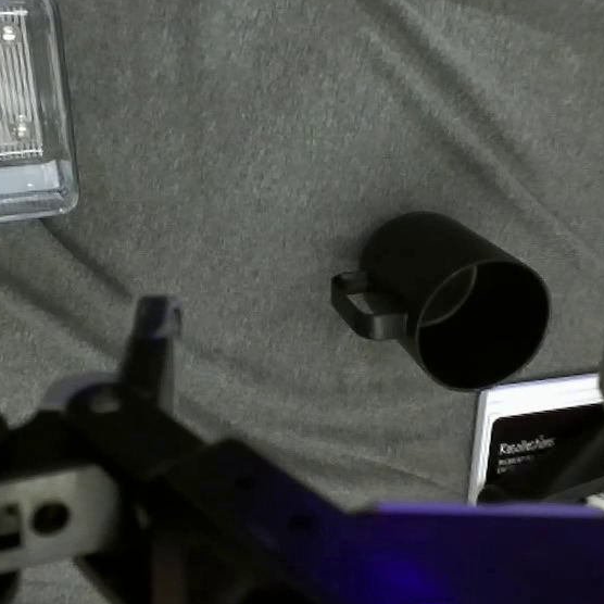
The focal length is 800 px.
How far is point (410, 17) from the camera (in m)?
0.485
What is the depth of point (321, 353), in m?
0.555
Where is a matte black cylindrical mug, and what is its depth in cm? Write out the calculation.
Location: (456, 303)
Opposite edges: (363, 250), (532, 354)
Span in the image = sqrt((532 - 363)^2 + (354 - 250)^2) = 198 px
True span: about 12.3 cm
Distance = focal length * true span / span in the image = 800 * 12.3 / 198 = 49.7 cm
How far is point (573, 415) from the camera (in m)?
0.616
